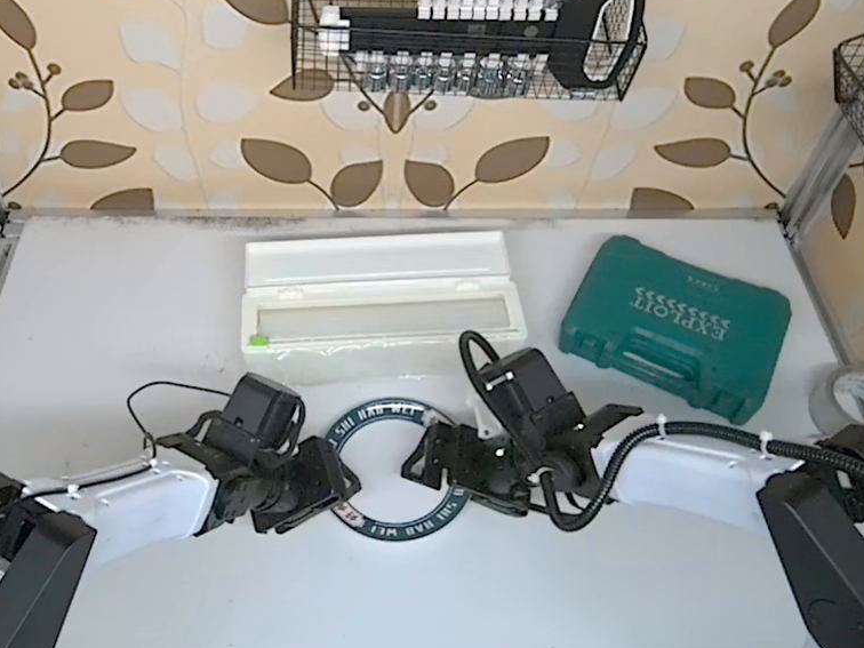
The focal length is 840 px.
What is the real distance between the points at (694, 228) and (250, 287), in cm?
66.2
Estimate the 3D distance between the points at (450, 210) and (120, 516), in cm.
82.6
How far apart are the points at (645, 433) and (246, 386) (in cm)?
33.4
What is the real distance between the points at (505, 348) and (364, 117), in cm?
36.8
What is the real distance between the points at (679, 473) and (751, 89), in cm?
71.0
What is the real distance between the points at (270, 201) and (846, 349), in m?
0.826
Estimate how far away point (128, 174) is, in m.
1.200
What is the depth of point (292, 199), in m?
1.254
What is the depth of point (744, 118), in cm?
113.8
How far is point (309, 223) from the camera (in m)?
1.228
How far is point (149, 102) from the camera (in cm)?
112.2
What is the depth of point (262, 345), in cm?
99.6
